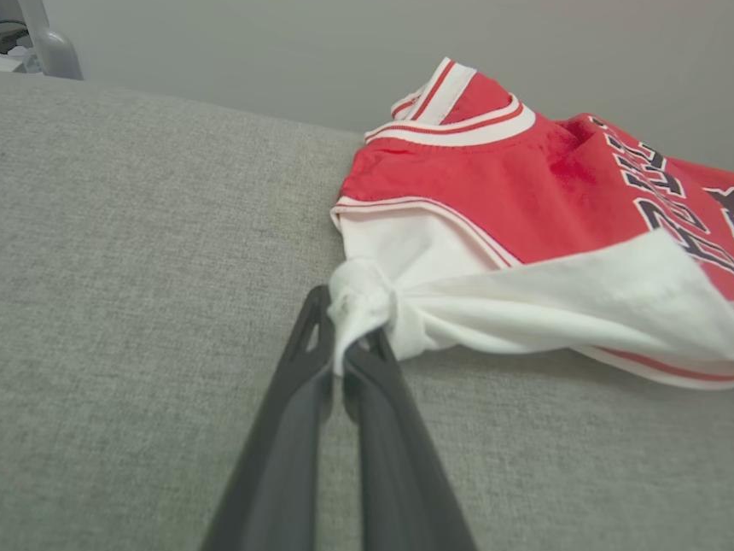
<question>Tell me the distance from the viewpoint to the surface at (125, 182).
A. 7.9 cm
B. 16.1 cm</question>
<answer>B</answer>
<question>Which is at less depth: the surface at (465, 330) or the surface at (94, 143)?
A. the surface at (465, 330)
B. the surface at (94, 143)</question>
<answer>A</answer>
<question>Which one is more in the foreground, the surface at (81, 327) or the surface at (576, 373)?
A. the surface at (81, 327)
B. the surface at (576, 373)</question>
<answer>A</answer>
<question>Calculate the distance from the surface at (465, 330) to the surface at (81, 327).
A. 25.1 cm
B. 11.8 cm
C. 5.5 cm</question>
<answer>B</answer>
<question>Of the surface at (239, 301) and the surface at (2, 441), which lies nearer to the camera?
A. the surface at (239, 301)
B. the surface at (2, 441)</question>
<answer>B</answer>
<question>Give me the direct distance from the surface at (94, 143) to the surface at (2, 441).
A. 28.7 cm
B. 2.7 cm
C. 13.1 cm
D. 6.0 cm</question>
<answer>C</answer>
<question>So how far is the surface at (239, 301) from the surface at (125, 182)?
A. 7.7 cm
B. 16.0 cm</question>
<answer>A</answer>
